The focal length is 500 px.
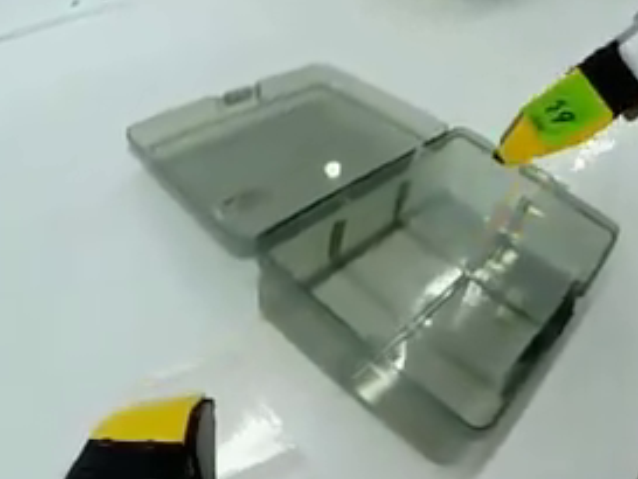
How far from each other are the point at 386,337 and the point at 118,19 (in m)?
0.390

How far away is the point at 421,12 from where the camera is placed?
0.548m

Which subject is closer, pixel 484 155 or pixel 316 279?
pixel 316 279

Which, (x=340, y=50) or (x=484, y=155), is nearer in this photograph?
(x=484, y=155)

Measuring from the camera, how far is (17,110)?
30.3 cm

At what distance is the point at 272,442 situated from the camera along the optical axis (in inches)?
7.33

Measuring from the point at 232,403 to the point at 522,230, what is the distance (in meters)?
0.191

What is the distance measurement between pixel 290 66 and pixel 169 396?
0.964 feet

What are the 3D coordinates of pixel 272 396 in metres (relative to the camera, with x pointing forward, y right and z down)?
(0.201, -0.022, 0.065)

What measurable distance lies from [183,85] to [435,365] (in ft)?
0.882

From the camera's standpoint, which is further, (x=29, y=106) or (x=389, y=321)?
(x=29, y=106)

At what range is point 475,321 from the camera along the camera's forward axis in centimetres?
23.8

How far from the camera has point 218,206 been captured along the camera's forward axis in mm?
232

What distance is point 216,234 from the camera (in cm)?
21.9

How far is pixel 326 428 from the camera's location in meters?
0.193

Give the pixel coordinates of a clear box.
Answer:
(438, 279)

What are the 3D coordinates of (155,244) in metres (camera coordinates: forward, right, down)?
(0.247, -0.086, 0.004)

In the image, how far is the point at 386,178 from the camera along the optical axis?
25.3 centimetres
